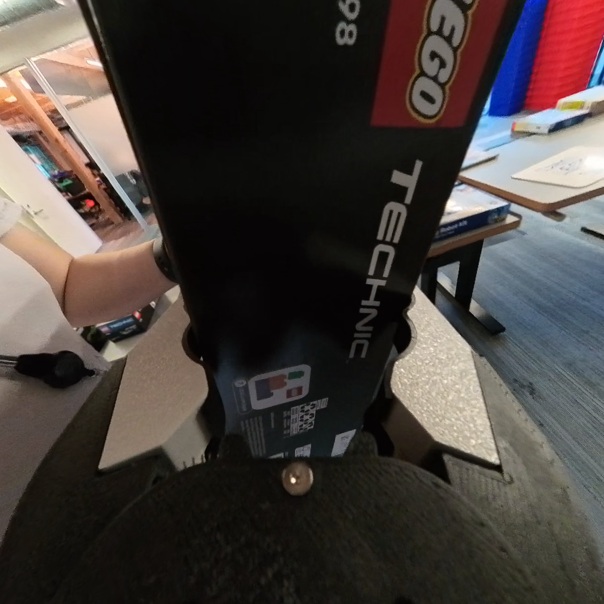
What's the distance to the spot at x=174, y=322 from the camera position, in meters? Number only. 0.099
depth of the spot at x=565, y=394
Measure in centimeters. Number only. 104.0
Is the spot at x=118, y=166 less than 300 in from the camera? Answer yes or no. yes
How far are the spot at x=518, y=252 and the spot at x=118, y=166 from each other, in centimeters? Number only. 546.8
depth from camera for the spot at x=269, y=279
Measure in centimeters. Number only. 8.2
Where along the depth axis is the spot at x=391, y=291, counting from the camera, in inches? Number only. 3.9
